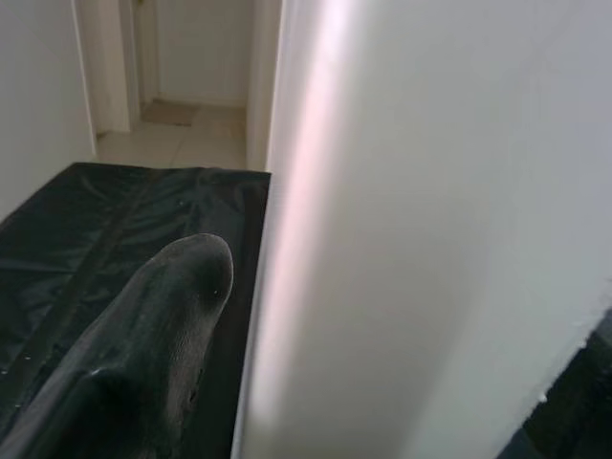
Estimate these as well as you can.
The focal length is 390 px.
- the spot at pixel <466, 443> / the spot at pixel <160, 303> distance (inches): 2.2
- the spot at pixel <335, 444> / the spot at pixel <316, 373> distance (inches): 0.6
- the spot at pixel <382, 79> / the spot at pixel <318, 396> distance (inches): 1.9
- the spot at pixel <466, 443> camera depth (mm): 64
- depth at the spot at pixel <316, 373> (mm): 61
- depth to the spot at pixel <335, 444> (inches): 2.6
